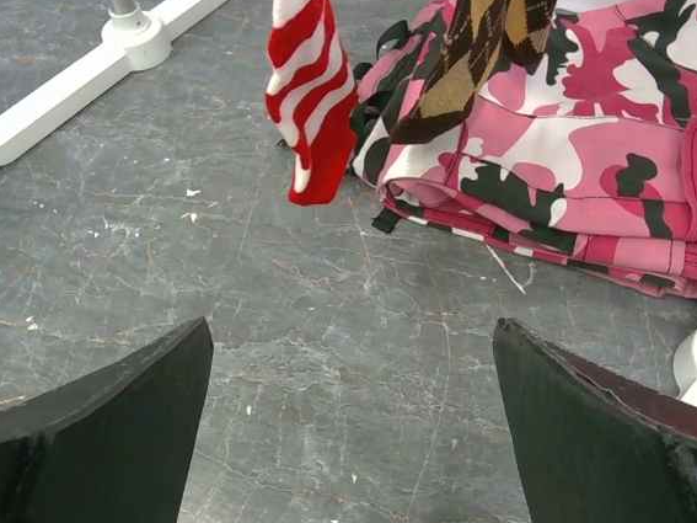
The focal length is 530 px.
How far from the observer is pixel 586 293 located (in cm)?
33.9

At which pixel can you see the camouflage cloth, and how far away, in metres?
(639, 156), 0.351 metres

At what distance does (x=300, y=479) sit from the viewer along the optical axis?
28.6 cm

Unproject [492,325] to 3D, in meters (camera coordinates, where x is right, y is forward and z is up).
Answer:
(0.090, 0.331, -0.040)

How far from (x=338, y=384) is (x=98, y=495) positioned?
237 millimetres

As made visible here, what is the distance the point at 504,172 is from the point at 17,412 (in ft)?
1.027

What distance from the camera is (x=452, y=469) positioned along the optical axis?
0.284 m

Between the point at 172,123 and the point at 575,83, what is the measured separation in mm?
333

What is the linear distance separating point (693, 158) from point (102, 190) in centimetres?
42.8

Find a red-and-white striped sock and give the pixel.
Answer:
(312, 83)

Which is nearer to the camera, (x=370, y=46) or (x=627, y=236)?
(x=627, y=236)

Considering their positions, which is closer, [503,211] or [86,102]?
[503,211]

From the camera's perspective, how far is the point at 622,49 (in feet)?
1.383

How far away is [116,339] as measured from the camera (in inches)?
13.52

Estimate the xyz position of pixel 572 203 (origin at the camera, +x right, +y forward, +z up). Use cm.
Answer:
(14.6, 34.3, 3.7)

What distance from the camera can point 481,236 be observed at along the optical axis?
366mm

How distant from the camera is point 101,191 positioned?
0.420 m

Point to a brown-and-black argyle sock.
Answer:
(480, 46)

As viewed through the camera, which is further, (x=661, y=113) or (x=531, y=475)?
(x=661, y=113)

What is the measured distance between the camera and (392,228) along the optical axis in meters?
0.378
